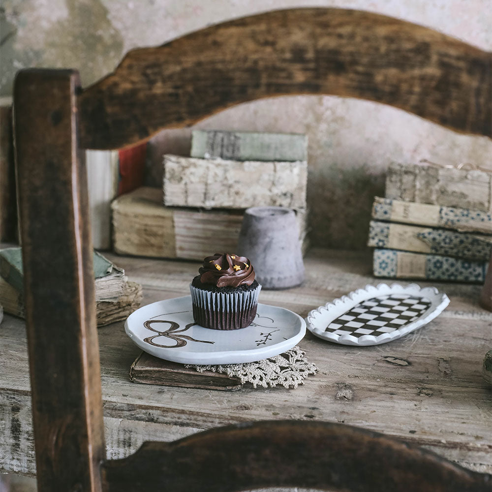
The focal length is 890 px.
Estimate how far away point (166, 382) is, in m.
0.79
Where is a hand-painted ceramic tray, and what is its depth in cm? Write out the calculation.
Location: (207, 343)
Endpoints: (126, 331), (301, 337)
Span in pixels = √((301 - 126)² + (337 - 331)²) = 175 px
Real span ≈ 16.7 cm
Distance = focal length × real span / span in pixels = 890 × 16.7 / 175 = 84.9 cm
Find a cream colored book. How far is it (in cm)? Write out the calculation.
Location: (175, 228)
Endpoints: (113, 223), (305, 235)
Span in pixels = √((305 - 113)² + (235 - 223)²) = 192 px
Real span ≈ 24.6 cm
Distance = focal length × real span / span in pixels = 890 × 24.6 / 192 = 114.0 cm
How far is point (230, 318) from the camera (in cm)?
85.8
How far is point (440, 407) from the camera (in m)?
0.76
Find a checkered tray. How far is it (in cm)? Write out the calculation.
Location: (377, 314)
Endpoints: (308, 327), (448, 300)
Span in pixels = √((448 - 308)² + (327 - 300)²) = 143 px
Real span ≈ 15.1 cm
Distance = focal length × real span / span in pixels = 890 × 15.1 / 143 = 94.0 cm
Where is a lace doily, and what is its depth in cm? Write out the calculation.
Location: (268, 369)
Endpoints: (186, 366), (317, 368)
Span in pixels = √((317 - 186)² + (368 - 366)²) = 131 px
Real span ≈ 11.8 cm
Distance = focal length × real span / span in pixels = 890 × 11.8 / 131 = 80.2 cm
